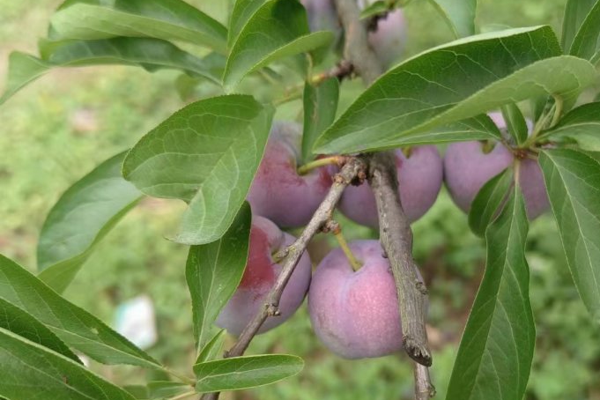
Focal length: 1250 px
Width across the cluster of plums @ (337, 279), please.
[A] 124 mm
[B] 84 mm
[A] 124 mm
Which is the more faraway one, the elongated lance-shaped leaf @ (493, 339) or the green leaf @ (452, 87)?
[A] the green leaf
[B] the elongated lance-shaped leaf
[B] the elongated lance-shaped leaf
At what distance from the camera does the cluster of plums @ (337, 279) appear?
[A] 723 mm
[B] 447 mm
[B] 447 mm
